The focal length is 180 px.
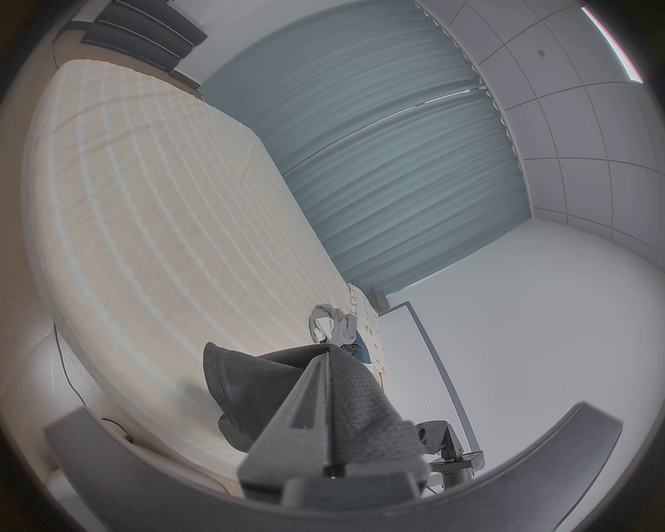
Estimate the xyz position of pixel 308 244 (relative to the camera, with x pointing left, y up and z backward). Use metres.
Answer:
(0.154, 0.141, -1.165)

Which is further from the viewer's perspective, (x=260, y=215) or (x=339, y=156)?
(x=339, y=156)

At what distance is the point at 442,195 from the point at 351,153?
1015 mm

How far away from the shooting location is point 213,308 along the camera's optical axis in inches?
13.32

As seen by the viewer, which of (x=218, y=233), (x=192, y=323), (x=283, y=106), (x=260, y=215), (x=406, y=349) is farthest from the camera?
(x=283, y=106)

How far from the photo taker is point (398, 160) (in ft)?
4.951

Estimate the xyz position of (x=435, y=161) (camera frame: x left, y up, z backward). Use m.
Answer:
(-1.021, 1.024, -1.473)

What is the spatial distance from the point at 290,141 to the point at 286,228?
116.3 centimetres

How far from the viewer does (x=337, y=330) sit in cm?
67.0

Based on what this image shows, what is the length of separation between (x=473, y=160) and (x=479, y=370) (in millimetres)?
1940

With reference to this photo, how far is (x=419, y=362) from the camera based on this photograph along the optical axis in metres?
1.068

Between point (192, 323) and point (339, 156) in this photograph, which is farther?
point (339, 156)

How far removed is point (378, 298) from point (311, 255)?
108.6cm

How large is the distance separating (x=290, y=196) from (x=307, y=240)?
16.59 inches

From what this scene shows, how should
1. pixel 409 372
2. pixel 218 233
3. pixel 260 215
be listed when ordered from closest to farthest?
pixel 218 233 < pixel 260 215 < pixel 409 372

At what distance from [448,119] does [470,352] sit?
6.858ft

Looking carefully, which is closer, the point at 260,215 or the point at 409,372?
the point at 260,215

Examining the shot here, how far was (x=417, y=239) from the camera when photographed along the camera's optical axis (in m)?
1.775

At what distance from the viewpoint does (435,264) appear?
1.863 m

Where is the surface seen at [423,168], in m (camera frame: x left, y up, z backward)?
(-0.899, 0.946, -1.510)

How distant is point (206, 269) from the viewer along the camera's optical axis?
362 mm

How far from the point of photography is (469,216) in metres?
1.632

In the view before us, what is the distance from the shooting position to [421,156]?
1.469m
